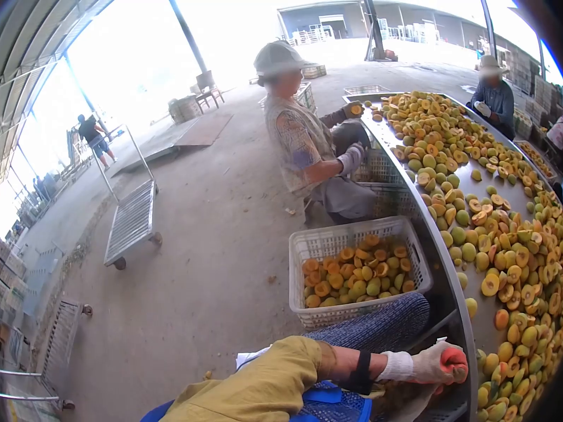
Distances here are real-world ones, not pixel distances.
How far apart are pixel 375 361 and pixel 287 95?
2.892 ft

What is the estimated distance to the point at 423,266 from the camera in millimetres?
645

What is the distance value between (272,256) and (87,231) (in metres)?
2.690

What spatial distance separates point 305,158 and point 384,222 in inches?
16.05

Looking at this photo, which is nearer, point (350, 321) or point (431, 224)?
point (350, 321)

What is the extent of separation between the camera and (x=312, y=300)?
88.7cm

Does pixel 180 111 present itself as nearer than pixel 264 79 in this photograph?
No

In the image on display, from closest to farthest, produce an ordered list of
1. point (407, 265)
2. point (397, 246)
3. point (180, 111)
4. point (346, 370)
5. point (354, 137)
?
1. point (346, 370)
2. point (407, 265)
3. point (397, 246)
4. point (354, 137)
5. point (180, 111)

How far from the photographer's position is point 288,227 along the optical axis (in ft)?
4.332

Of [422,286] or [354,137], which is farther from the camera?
[354,137]

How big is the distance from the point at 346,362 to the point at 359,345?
0.135m

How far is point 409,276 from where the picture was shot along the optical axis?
2.611 feet

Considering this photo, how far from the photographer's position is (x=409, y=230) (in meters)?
0.774

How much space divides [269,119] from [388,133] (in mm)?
710

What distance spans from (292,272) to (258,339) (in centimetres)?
38.6

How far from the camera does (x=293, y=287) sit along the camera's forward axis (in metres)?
0.727

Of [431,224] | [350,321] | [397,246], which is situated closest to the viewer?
[350,321]

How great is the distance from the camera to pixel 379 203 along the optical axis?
1.067 meters

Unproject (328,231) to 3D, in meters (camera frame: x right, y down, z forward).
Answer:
(0.200, 0.084, 0.891)

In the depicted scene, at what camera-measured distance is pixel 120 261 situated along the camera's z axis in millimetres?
1353

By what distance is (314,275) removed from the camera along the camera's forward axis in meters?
0.955

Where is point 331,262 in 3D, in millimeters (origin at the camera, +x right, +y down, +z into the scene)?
(219, 224, 910)

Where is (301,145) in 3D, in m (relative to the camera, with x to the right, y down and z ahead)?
(0.078, -0.247, 0.796)
